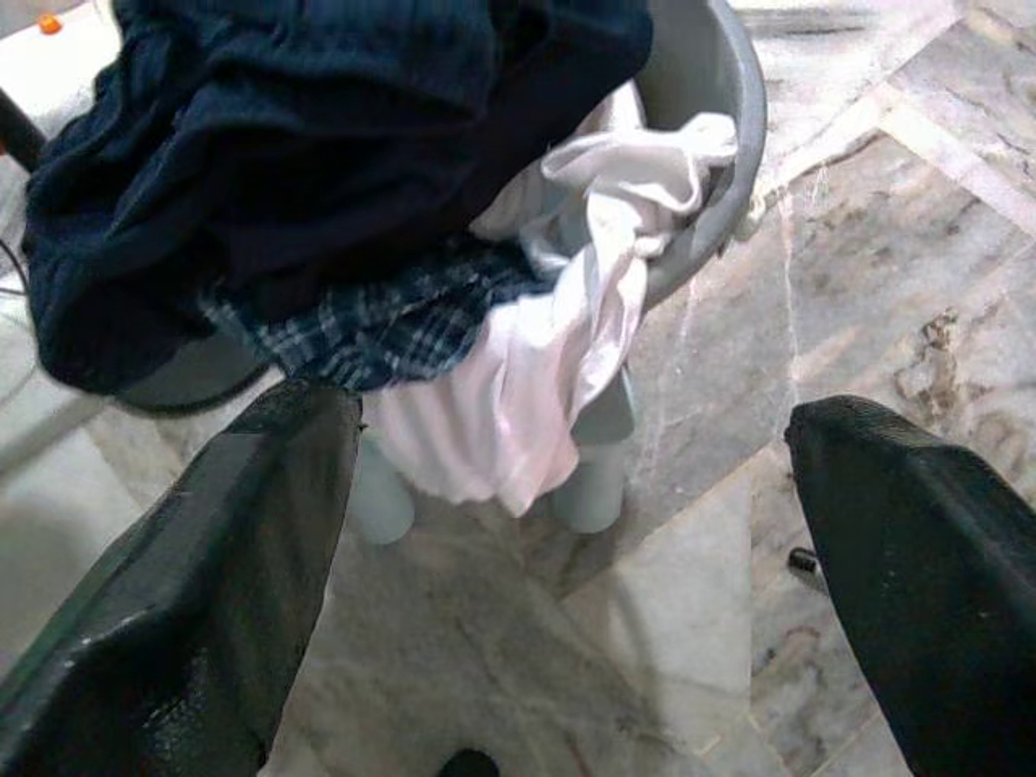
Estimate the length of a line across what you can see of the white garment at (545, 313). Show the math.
Actual size ≈ 20.6 cm
Edges: (431, 493), (661, 133)
Size in pixels = √((661 - 431)² + (493 - 133)²) = 427 px
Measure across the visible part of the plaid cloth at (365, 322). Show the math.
Actual size ≈ 13.2 cm
Edges: (248, 346), (548, 287)
Size in pixels = √((548 - 248)² + (346 - 287)²) = 306 px
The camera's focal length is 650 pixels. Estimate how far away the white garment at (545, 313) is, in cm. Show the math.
Depth = focal length × actual size / size in pixels = 650 × 20.6 / 427 = 31.4 cm
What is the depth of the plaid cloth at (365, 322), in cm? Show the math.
Depth = focal length × actual size / size in pixels = 650 × 13.2 / 306 = 28.0 cm
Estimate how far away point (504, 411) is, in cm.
28.1
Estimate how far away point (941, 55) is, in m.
1.140
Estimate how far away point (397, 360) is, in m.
0.265
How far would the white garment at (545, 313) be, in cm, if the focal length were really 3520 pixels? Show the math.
Depth = focal length × actual size / size in pixels = 3520 × 20.6 / 427 = 169.8 cm
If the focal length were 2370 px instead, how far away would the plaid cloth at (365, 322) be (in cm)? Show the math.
Depth = focal length × actual size / size in pixels = 2370 × 13.2 / 306 = 102.2 cm
